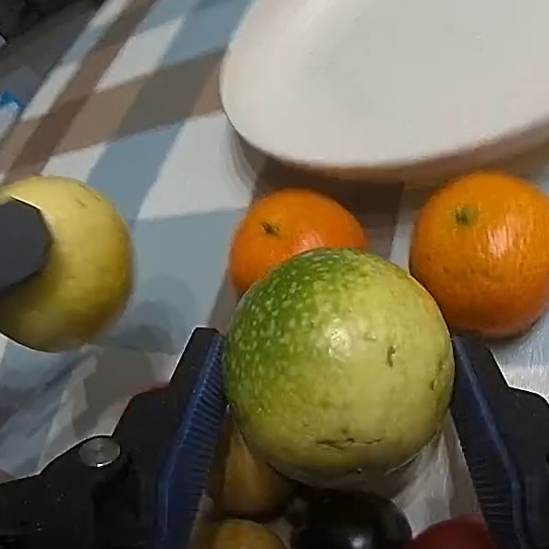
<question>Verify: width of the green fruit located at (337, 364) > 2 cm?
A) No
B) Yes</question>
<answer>B</answer>
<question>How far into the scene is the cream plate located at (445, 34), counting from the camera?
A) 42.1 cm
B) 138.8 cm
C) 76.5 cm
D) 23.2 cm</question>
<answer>D</answer>
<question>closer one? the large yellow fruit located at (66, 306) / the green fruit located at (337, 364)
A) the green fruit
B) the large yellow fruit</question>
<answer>A</answer>
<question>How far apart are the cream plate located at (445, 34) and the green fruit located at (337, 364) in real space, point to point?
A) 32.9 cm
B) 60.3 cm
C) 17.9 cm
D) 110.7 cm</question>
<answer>C</answer>
